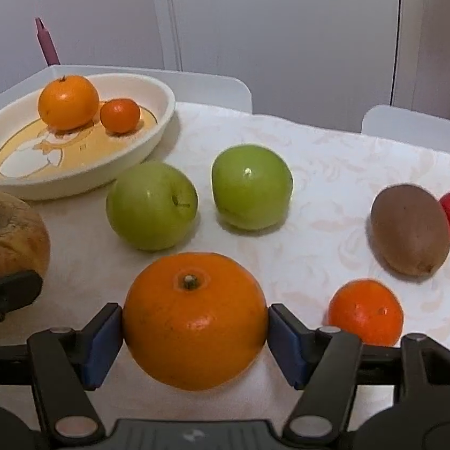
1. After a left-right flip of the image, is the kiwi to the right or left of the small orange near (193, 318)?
Left.
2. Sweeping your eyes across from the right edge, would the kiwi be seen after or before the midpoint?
Before.
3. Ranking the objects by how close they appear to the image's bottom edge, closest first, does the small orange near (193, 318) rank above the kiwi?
Yes.
